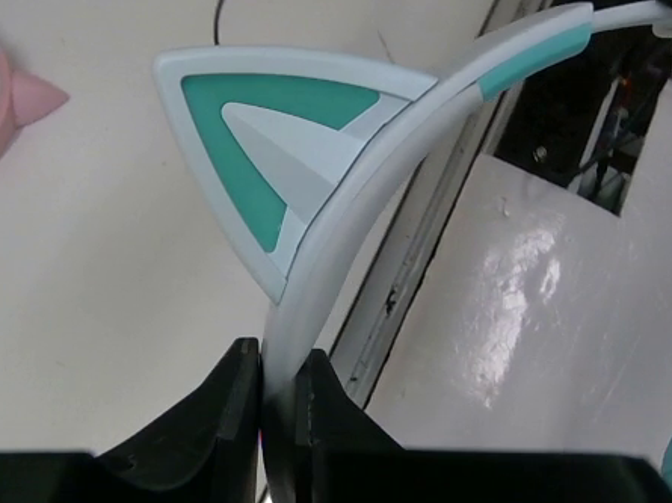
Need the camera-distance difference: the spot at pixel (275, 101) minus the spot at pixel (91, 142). -15.1 inches.
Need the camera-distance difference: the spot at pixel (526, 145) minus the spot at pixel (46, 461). 19.5 inches.
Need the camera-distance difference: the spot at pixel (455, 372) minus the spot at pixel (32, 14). -3.4 inches.
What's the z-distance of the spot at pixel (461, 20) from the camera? 22.8 inches.
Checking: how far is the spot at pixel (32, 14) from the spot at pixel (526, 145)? 18.3 inches.
